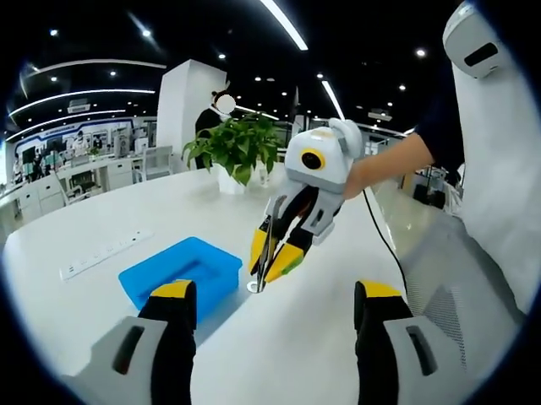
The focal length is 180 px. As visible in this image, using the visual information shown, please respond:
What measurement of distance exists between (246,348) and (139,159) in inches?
106.44

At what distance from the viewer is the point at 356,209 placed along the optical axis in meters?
0.669

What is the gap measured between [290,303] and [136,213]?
0.534 meters

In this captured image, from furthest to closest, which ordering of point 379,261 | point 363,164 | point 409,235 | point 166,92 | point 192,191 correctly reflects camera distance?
point 166,92
point 409,235
point 192,191
point 379,261
point 363,164

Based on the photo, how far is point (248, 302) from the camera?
0.783 feet

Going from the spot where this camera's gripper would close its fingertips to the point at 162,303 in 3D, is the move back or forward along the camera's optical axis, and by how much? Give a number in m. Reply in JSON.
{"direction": "back", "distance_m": 0.046}

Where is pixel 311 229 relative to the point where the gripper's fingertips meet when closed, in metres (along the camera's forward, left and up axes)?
(0.069, -0.036, 0.030)

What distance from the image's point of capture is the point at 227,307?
0.223 m

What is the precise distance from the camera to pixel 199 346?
15.2 centimetres

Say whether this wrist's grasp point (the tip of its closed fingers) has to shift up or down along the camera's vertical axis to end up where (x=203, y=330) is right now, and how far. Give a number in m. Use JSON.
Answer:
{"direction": "down", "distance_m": 0.109}

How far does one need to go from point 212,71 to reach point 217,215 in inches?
142.29

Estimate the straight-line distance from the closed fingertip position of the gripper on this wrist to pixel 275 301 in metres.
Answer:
0.159

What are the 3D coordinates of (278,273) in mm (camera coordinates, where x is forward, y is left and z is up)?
(166, -5, -70)

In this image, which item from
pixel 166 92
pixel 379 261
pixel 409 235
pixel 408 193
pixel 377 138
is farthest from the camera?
pixel 377 138

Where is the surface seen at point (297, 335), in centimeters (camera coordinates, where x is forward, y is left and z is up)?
(18.6, -3.2, -17.5)

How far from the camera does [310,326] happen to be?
20.0cm

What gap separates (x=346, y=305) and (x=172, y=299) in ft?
0.851

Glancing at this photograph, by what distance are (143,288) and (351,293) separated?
0.348 m

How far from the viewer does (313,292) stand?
0.871 feet

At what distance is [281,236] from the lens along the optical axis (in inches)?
8.07

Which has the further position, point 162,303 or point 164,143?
point 164,143

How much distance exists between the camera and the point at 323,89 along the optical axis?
3.832 meters

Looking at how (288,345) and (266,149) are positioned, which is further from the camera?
(266,149)

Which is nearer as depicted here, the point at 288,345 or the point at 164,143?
the point at 288,345

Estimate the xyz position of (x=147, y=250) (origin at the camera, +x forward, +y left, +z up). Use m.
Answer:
(0.311, 0.278, -0.104)

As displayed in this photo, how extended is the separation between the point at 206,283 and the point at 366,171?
0.313 meters

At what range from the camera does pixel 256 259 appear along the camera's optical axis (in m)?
0.177
